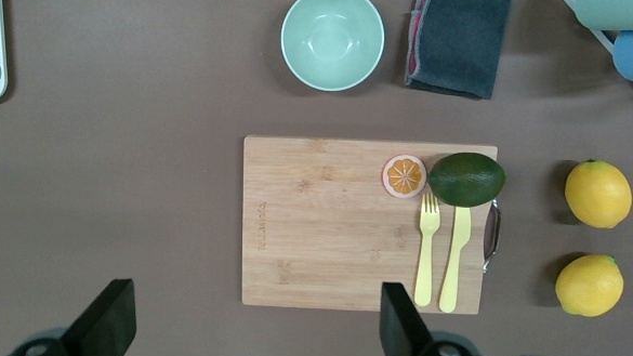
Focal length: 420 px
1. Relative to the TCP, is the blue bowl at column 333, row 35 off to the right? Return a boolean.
true
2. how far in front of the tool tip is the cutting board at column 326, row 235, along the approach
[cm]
38.7 cm
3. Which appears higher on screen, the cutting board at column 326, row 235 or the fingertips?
the cutting board at column 326, row 235
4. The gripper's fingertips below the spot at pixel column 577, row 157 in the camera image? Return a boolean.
true
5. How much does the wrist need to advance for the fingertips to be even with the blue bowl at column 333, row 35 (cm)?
37.5 cm
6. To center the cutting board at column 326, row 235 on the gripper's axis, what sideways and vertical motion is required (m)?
0.064 m to the right, then 0.113 m down
